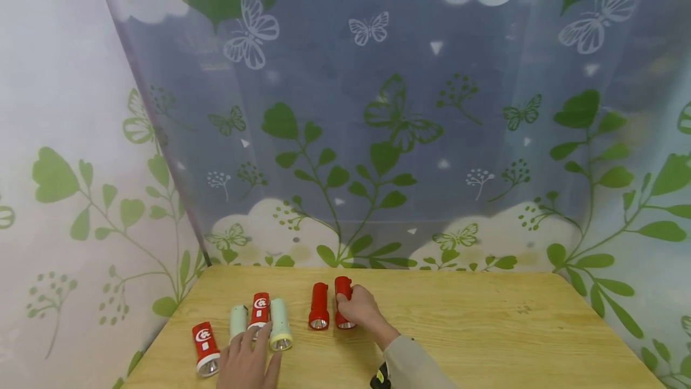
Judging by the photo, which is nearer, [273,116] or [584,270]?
[273,116]

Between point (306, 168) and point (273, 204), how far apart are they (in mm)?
152

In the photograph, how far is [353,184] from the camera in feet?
2.062

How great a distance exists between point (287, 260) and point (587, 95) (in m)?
0.801

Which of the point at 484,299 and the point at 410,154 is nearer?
the point at 410,154

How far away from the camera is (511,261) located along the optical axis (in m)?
0.723

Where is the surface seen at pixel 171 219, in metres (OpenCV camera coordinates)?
(-0.402, 0.063, 0.628)

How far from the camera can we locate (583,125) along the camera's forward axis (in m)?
0.553

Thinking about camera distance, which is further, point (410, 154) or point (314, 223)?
point (314, 223)

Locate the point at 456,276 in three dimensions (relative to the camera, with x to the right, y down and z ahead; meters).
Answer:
(0.303, 0.247, 0.741)

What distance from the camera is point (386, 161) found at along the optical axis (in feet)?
1.959

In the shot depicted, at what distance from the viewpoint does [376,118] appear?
0.548 meters

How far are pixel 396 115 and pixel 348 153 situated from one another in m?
0.132

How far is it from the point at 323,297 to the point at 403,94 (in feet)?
1.733

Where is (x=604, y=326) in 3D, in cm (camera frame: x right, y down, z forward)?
(57.8, 32.6, 60.7)

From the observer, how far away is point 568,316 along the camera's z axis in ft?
2.049

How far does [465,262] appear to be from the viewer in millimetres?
744

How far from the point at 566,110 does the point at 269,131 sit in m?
0.606

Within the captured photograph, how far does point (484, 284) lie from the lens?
0.712 m

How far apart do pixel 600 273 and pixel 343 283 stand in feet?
1.909

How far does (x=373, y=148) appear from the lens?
57.9cm
